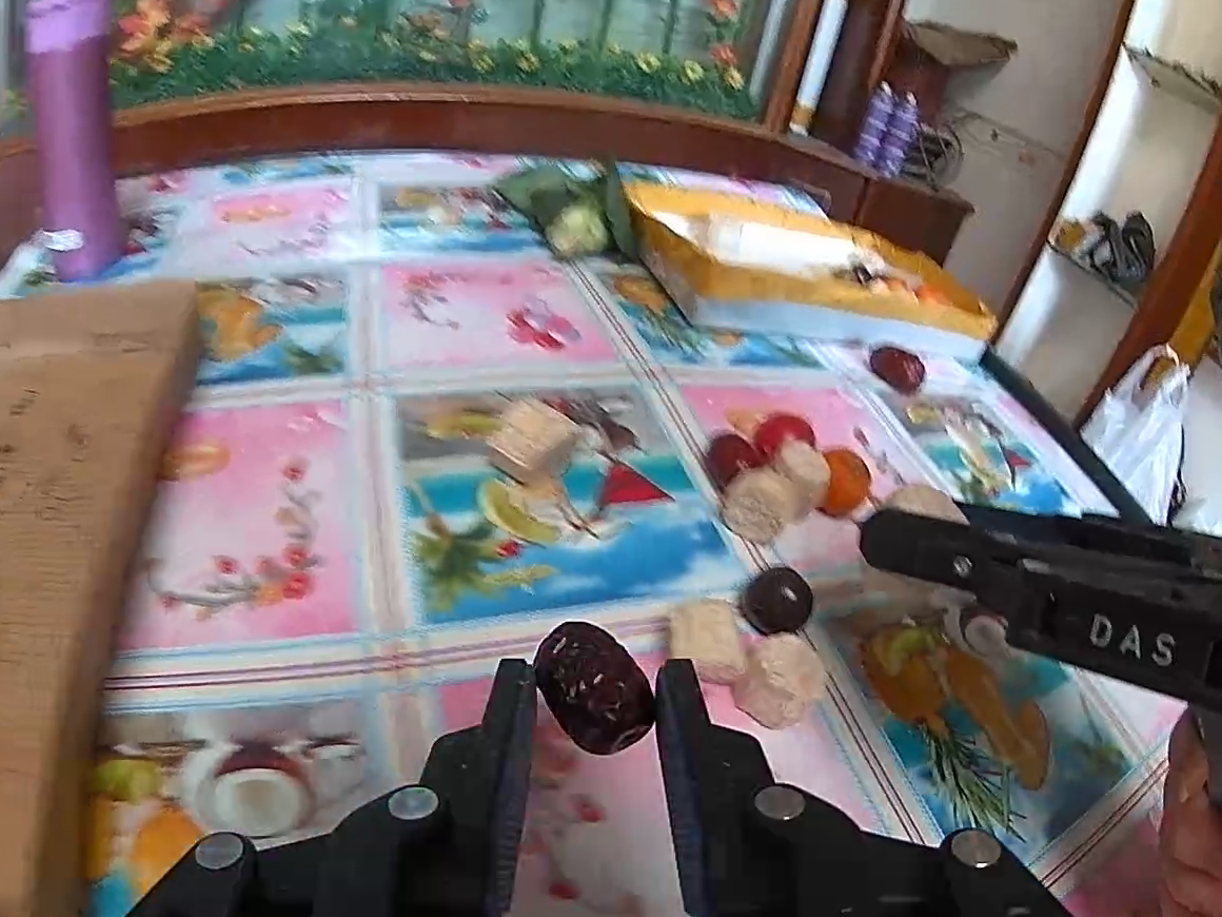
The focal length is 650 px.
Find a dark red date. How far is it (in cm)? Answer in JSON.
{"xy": [595, 690], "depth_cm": 12.4}
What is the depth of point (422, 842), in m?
0.07
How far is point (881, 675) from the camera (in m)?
0.23
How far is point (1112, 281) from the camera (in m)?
0.96
